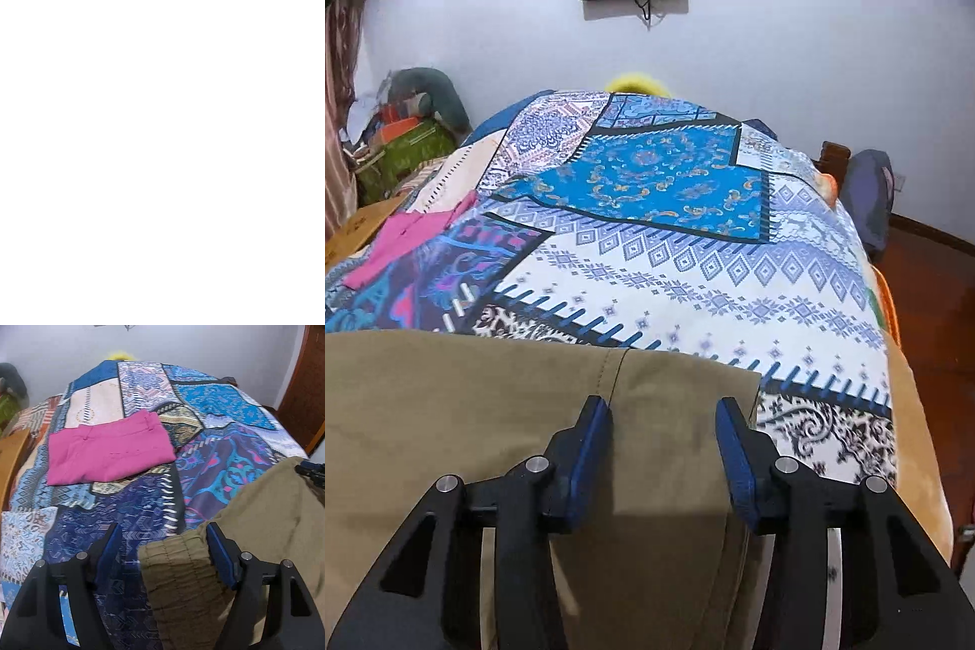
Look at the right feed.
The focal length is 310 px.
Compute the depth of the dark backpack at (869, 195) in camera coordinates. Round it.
91 centimetres
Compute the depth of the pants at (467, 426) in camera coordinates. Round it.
10 centimetres
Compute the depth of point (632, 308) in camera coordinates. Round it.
17 centimetres
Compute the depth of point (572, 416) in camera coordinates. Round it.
11 centimetres
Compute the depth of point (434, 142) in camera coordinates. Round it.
109 centimetres
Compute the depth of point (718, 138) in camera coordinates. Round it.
33 centimetres
